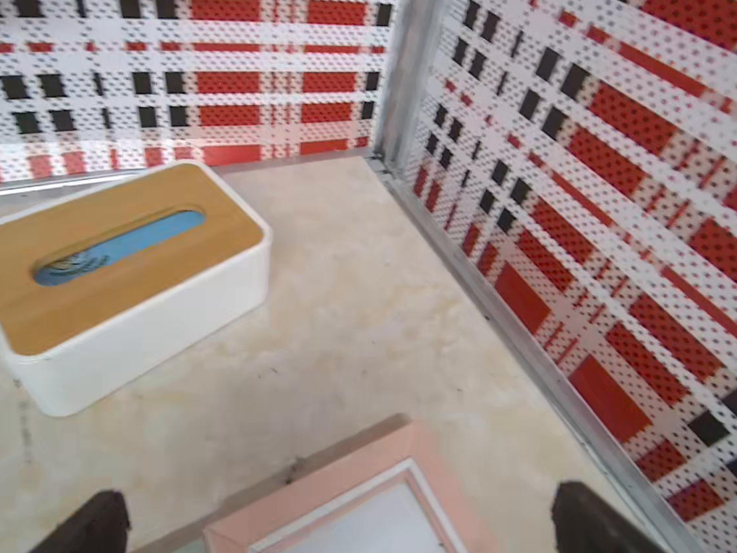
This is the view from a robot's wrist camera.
Question: Let me check the distance from the white tissue box seen at (117, 283) to the surface at (71, 428). No need to be exact. Answer in a sentence.
Answer: Taking depth into account, the white tissue box seen at (117, 283) and the surface at (71, 428) are 9 centimetres apart.

Question: what depth is the surface at (623, 274) at
No need to be exact. Answer in a sentence.
Answer: The estimated depth of the surface at (623, 274) from the camera is 39 centimetres.

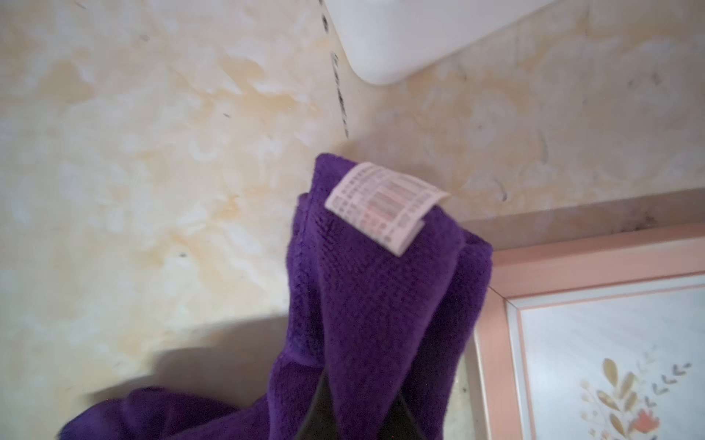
Question: Let me check the distance from the white tag seen at (384, 205) to the surface at (174, 177). No need to be exact. Answer in a sentence.
Answer: Taking depth into account, the white tag seen at (384, 205) and the surface at (174, 177) are 14 centimetres apart.

Question: what depth is the white tag seen at (384, 205) at
No need to be exact. Answer in a sentence.
Answer: The estimated depth of the white tag seen at (384, 205) from the camera is 7 centimetres.

